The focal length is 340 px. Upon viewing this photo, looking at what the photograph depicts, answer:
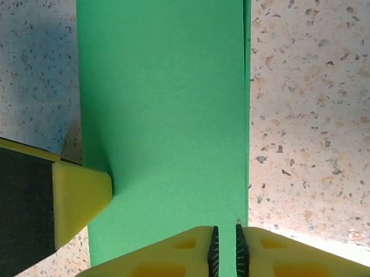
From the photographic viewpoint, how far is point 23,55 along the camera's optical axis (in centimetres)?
22.9

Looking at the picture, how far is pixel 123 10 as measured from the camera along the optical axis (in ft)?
0.541

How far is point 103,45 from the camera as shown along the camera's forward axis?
173 millimetres

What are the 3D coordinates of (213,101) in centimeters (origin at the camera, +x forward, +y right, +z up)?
(15.3, 1.3, 1.6)

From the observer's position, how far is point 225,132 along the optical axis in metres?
0.153

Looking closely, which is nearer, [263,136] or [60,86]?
[263,136]

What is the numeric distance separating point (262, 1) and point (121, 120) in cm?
8.9

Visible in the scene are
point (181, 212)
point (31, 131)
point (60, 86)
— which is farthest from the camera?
point (31, 131)

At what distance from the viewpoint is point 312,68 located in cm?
12.8

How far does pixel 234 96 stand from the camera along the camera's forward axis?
14.8 centimetres

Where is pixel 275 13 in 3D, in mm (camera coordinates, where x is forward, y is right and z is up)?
(132, 37, 51)

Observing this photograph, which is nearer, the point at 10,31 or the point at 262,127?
the point at 262,127

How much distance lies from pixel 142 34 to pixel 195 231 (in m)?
0.107

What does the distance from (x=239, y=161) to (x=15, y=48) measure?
0.564 ft

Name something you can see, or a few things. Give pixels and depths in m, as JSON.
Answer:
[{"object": "paper", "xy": [164, 96], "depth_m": 0.163}]

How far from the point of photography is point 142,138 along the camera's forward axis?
0.172 m

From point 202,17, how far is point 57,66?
4.14 inches

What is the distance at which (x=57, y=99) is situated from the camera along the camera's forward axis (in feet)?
0.711
